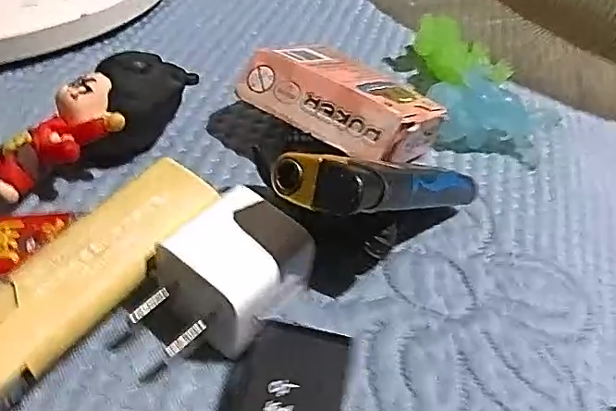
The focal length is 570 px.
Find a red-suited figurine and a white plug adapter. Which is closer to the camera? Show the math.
Red-suited figurine: at (116, 109), depth ~ 16.0 cm
White plug adapter: at (239, 259), depth ~ 12.6 cm
Compare the depths: 12.6 < 16.0
Closer: white plug adapter
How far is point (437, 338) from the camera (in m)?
0.151
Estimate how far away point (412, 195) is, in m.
0.139
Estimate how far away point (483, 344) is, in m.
0.151
